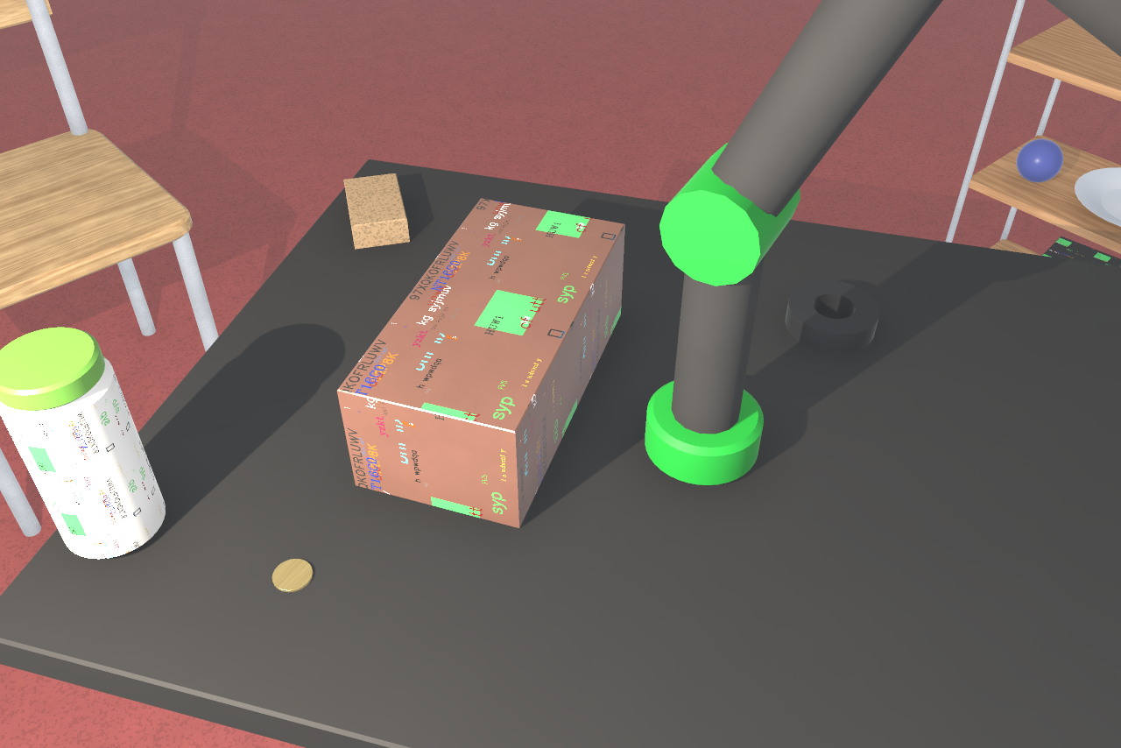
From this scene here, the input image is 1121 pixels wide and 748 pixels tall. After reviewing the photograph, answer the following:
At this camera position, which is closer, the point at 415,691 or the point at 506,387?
the point at 415,691

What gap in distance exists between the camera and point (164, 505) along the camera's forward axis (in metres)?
0.642

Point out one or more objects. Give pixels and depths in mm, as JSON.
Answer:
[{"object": "box", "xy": [376, 211], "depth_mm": 876}, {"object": "coin", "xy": [292, 575], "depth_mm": 610}]

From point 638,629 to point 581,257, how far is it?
10.49 inches

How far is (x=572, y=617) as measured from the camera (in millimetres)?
590

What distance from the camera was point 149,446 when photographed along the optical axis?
2.281 ft

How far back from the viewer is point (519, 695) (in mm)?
551

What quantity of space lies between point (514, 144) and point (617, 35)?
0.783 meters

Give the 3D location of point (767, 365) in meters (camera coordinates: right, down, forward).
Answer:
(0.155, -0.006, 0.759)

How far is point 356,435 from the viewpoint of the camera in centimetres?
63.3

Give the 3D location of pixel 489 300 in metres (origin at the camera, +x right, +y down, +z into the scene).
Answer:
(-0.047, -0.049, 0.678)

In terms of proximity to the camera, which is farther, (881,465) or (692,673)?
(881,465)

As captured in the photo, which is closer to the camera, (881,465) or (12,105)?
(881,465)

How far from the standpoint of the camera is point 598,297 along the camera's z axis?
71.6 cm

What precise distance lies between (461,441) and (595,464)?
0.381ft

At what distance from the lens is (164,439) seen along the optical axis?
27.58 inches

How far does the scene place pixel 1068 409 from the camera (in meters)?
0.722

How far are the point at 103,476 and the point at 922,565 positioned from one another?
1.599 feet
